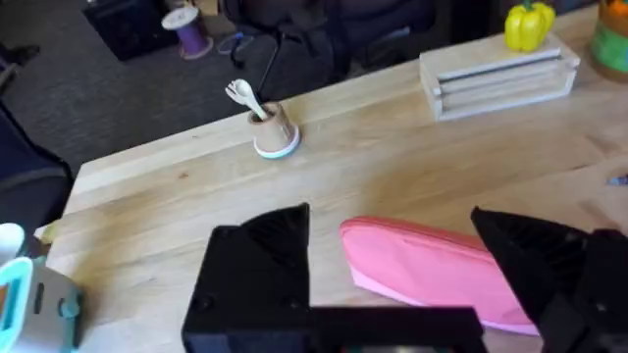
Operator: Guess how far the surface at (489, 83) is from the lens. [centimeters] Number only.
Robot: 50.9
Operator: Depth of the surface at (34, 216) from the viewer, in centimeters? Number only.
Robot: 103.0
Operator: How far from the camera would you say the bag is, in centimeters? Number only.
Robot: 33.5
